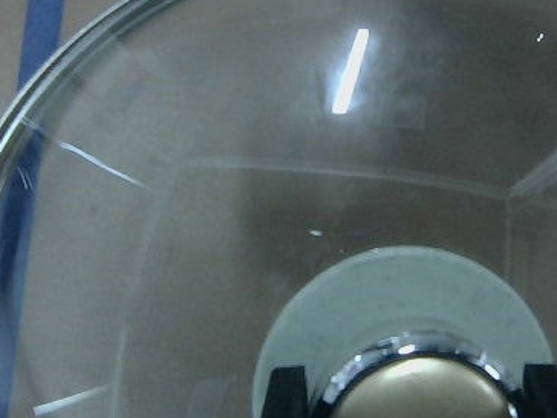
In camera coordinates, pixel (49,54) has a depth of 206mm.
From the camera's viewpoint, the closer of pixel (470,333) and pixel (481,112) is pixel (470,333).
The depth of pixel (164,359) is 228mm.
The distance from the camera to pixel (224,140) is 210mm.
